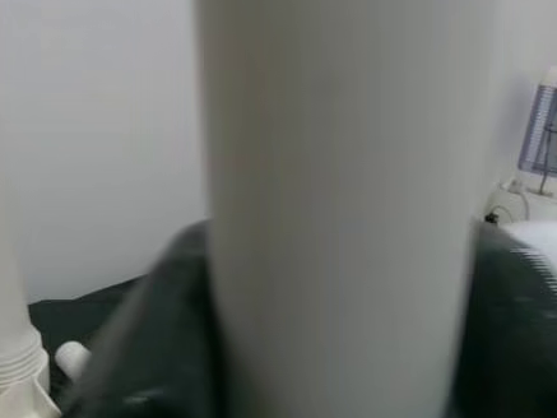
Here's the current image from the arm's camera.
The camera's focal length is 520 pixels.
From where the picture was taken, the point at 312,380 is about 6.0 centimetres away.
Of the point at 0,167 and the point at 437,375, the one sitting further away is the point at 0,167.
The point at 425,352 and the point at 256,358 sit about 2.0 centimetres from each other.
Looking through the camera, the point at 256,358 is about 6.3 centimetres away.
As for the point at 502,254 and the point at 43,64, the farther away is the point at 43,64.
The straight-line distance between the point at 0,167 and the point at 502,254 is 42.2 centimetres.
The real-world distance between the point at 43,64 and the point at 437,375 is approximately 47.4 centimetres.
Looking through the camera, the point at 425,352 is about 6.1 centimetres away.
